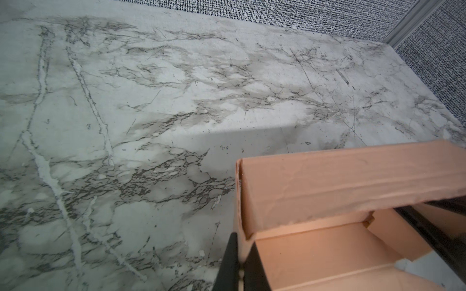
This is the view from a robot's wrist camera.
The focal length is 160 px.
Getting the fingertips onto the box @ (328, 181) requires moving 4.7 centimeters right, 3.5 centimeters up and 0.8 centimeters forward.
